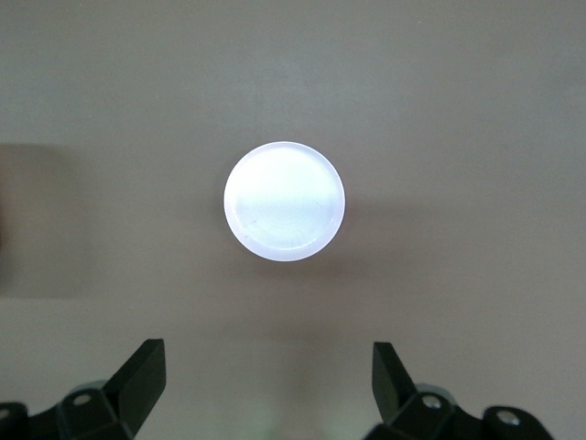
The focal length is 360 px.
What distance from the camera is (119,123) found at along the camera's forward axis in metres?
0.542

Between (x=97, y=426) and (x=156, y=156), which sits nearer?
(x=97, y=426)

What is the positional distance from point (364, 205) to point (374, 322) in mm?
201

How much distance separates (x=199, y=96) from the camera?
0.531 meters

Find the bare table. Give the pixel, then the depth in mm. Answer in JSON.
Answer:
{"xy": [477, 111], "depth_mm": 524}

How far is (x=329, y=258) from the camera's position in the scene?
1.898 ft

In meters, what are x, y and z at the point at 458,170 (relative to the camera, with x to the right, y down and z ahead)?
(0.251, -0.078, 0.543)

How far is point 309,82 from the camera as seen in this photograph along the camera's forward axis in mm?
522

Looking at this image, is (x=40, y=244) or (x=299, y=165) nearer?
(x=299, y=165)

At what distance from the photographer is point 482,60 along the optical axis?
50.9 centimetres

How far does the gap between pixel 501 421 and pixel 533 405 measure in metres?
0.699

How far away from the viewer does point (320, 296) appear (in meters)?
0.592

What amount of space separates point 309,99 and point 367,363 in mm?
449

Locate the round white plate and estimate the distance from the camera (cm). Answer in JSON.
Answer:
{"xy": [284, 202], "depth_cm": 55.3}

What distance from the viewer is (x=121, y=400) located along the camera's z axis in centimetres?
11.4

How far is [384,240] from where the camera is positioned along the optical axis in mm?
569

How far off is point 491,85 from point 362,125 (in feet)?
0.643

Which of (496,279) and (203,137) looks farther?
(496,279)

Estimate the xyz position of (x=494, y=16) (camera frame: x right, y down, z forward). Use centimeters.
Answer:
(28.3, -29.1, 49.7)
